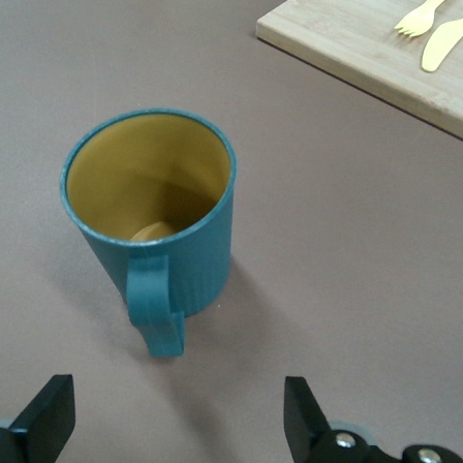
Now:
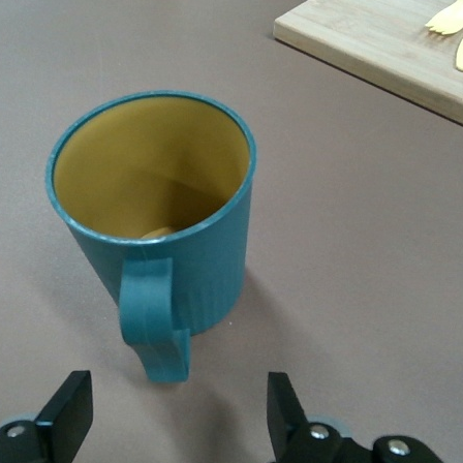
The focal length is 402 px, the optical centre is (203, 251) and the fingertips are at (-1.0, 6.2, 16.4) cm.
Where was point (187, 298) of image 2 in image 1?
[181, 286]
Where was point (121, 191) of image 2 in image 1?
[121, 193]
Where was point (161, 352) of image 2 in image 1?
[161, 332]
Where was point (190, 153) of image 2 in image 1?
[180, 159]
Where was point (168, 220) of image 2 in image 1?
[163, 215]
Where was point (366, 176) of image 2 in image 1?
[339, 171]
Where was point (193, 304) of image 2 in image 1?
[186, 291]
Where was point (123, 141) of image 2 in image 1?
[123, 151]
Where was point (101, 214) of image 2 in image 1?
[104, 214]
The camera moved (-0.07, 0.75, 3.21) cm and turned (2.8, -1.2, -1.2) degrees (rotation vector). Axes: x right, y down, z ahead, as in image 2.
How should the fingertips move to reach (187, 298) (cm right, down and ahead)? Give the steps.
Match in image 1: (181, 286)
Lens distortion: small
Corrected for the turn = (181, 286) rotated by (-2.8, 1.2, 1.2) degrees = (188, 305)
Shift in y = 305 - 298 = 7 px, too small to triangulate
Depth by eye ≈ 17.0 cm
Right of the camera = (x - centre x) × depth / focal length = (187 - 203) × 17.0 / 402 = -0.7 cm
Down from the camera = (y - centre y) × depth / focal length = (298 - 251) × 17.0 / 402 = 2.0 cm
From the fingertips = (right, down, depth) - fingertips = (-0.7, 2.0, 17.0) - (-1.0, 6.2, 16.4) = (0.3, -4.2, 0.6) cm
Would closing now pinch that exact spot? no
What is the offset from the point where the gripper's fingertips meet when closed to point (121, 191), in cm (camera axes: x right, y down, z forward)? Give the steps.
Match in image 1: (121, 193)
Lens distortion: small
Corrected for the turn = (121, 193) rotated by (-2.8, 1.2, 1.2) degrees = (131, 212)
Shift in y = 212 - 191 = 21 px
Pixels from centre = 212 - 251 = -39 px
Depth = (focal length × move down - pixels from centre × move ahead) / shift = (402 × 0.75 - (-39) × 3.21) / 21 = (301.5 - (-125.19)) / 21 = 426.69 / 21 = 20.3 cm
Right of the camera = (x - centre x) × depth / focal length = (121 - 203) × 20.3 / 402 = -4.1 cm
Down from the camera = (y - centre y) × depth / focal length = (191 - 251) × 20.3 / 402 = -3.0 cm
From the fingertips = (right, down, depth) - fingertips = (-4.1, -3.0, 20.3) - (-1.0, 6.2, 16.4) = (-3.1, -9.2, 3.9) cm
Would closing now pinch that exact spot? no
